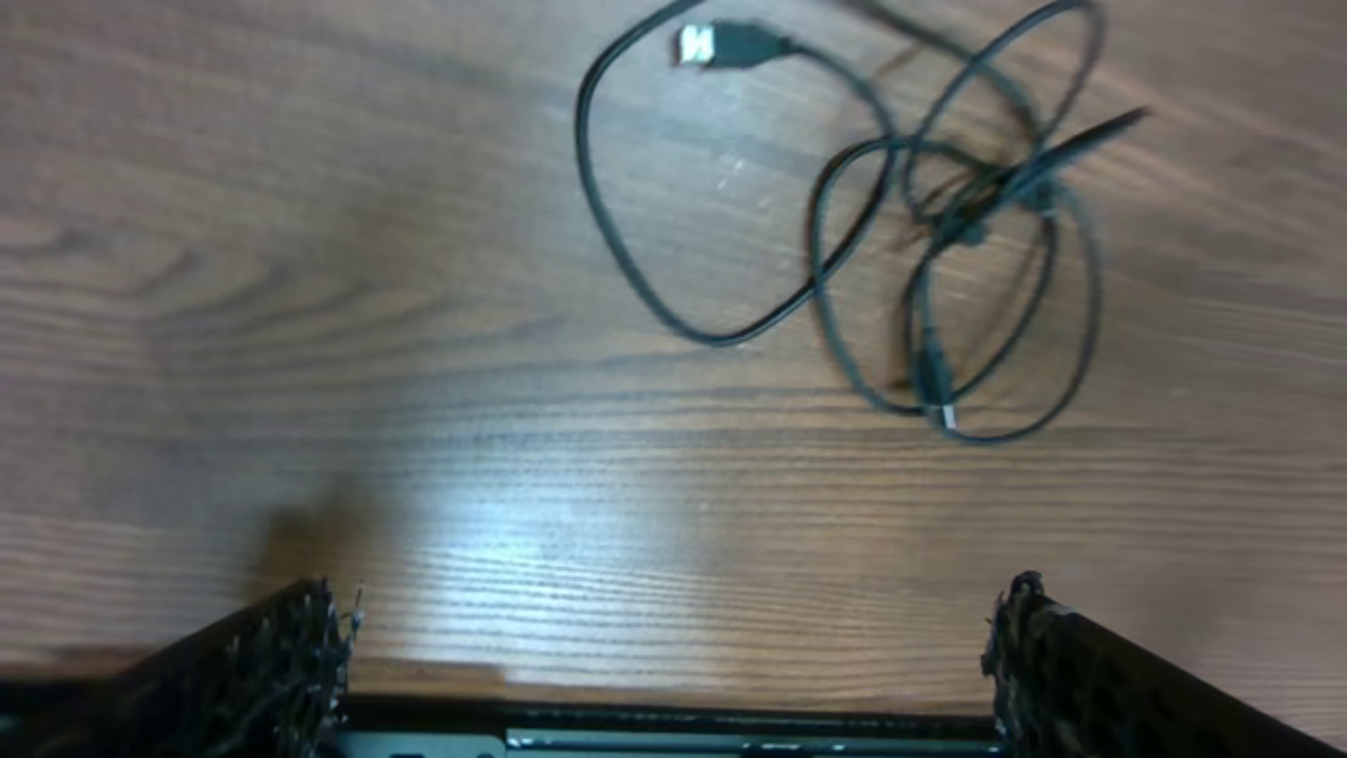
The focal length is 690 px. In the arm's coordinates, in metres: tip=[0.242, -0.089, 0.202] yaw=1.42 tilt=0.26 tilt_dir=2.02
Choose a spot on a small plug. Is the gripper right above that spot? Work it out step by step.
Small plug: at (722, 43)
Going straight down, the gripper lands at: (567, 308)
Offset right in the image: about 0.062 m
Offset up in the image: about 0.105 m
Image right, in the arm's axes = (cos(yaw), sin(yaw)) = (cos(1.42), sin(1.42)) = (0.150, 0.989)
Image up, in the arm's axes = (-sin(yaw), cos(yaw)) = (-0.989, 0.150)
Move = offset right * image right + offset up * image up = 0.062 * (0.150, 0.989) + 0.105 * (-0.989, 0.150) = (-0.095, 0.077) m
Target = tip + move = (0.242, -0.089) + (-0.095, 0.077) = (0.147, -0.012) m
Distance to move = sqrt((-0.095)^2 + 0.077^2) = 0.122 m
Lined up (within 0.02 m)? 0.122 >= 0.02, so no
